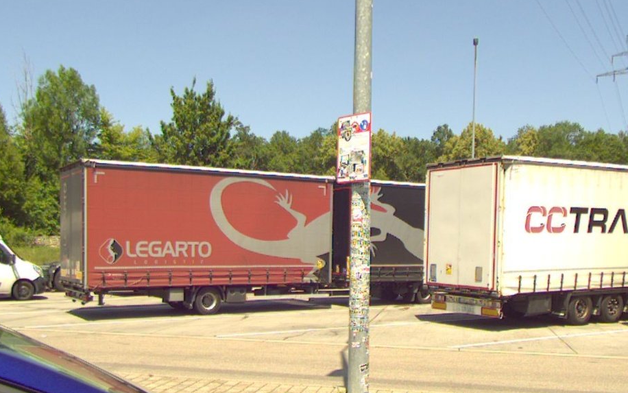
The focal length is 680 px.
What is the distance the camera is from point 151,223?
59.1ft

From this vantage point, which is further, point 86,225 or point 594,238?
point 594,238

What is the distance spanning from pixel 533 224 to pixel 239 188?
8010mm

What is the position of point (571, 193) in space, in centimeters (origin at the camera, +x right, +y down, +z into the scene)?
(647, -3, 1765)

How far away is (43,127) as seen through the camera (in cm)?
4130

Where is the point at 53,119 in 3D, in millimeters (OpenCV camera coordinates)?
(-15719, -4409, 40368)

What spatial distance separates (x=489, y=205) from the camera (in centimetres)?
1590

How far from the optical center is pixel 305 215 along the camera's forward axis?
68.2 ft

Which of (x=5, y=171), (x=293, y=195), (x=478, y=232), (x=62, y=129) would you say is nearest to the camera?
(x=478, y=232)

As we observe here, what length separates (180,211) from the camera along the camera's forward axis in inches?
729

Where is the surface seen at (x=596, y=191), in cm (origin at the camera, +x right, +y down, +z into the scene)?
(734, -9, 1826)

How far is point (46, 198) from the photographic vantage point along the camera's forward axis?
3986 centimetres

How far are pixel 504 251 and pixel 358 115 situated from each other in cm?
1068

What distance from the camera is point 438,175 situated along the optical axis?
58.2 feet

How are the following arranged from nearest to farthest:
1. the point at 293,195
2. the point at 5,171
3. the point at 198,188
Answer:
the point at 198,188, the point at 293,195, the point at 5,171

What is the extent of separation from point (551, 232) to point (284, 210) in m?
7.50

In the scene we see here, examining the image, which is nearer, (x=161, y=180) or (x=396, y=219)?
(x=161, y=180)

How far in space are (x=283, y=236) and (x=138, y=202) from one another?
15.2 ft

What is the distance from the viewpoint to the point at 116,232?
57.1ft

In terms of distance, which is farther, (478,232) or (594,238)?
(594,238)

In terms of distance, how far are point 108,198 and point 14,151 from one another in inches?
866

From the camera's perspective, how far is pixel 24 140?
44490mm

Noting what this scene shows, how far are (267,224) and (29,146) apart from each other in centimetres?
2678
